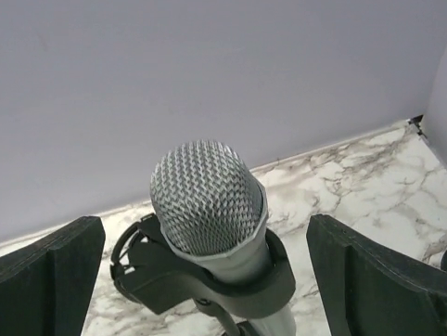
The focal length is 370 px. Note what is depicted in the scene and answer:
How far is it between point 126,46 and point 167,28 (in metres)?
0.054

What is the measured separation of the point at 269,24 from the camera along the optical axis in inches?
18.40

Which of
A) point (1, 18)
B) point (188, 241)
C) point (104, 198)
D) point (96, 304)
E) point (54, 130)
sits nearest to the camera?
point (188, 241)

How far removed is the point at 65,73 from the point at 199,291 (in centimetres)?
35.9

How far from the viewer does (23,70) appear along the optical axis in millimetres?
436

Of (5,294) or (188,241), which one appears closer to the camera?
(5,294)

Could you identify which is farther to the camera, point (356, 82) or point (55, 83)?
point (356, 82)

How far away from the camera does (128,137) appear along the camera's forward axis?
55.2 cm

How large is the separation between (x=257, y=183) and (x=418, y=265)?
0.077 metres

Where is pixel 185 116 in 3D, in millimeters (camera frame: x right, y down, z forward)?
(-56, -77, 547)

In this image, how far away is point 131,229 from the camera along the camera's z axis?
39.2cm

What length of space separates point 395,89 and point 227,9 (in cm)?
33.2

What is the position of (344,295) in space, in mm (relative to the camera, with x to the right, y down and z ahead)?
(36, 38, 107)

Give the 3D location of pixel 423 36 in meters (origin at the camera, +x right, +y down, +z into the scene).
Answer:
(0.294, -0.193, 0.539)

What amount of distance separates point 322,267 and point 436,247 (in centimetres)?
46.8

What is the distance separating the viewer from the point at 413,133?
0.641 metres

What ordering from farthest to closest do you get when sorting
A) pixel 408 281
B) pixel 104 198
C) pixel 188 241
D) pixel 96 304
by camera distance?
pixel 104 198 → pixel 96 304 → pixel 188 241 → pixel 408 281

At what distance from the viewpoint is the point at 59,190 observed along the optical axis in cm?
60.0

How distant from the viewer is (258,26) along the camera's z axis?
1.525ft

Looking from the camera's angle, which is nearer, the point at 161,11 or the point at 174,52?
the point at 161,11

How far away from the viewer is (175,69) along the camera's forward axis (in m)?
0.483

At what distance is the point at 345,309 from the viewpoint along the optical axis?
0.107 metres

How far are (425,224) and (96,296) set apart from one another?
1.668 feet
